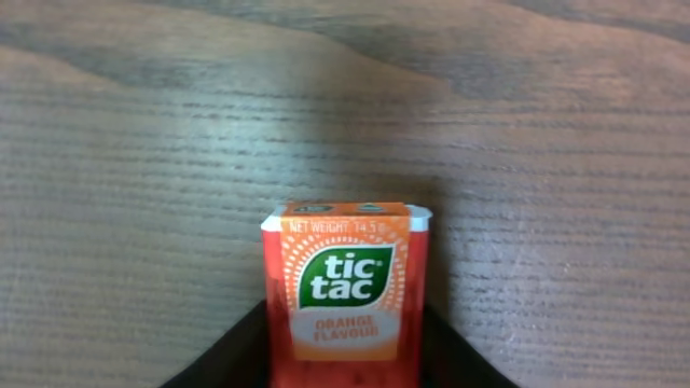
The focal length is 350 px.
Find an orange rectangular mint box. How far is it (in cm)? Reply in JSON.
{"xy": [343, 248], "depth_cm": 7.4}
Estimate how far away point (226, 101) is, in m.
0.09
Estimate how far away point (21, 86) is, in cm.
8.7
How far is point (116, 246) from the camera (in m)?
0.09
